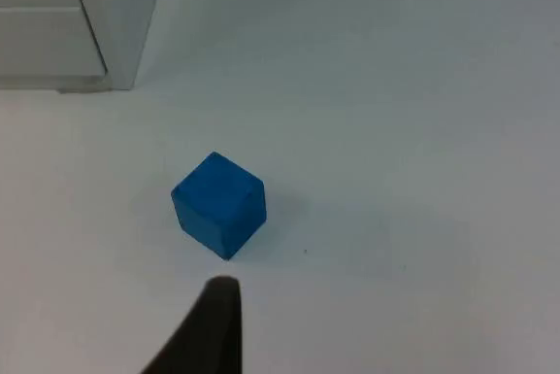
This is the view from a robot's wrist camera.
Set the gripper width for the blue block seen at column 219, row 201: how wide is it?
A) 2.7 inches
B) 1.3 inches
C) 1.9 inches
A
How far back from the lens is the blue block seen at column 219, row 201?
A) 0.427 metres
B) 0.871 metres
A
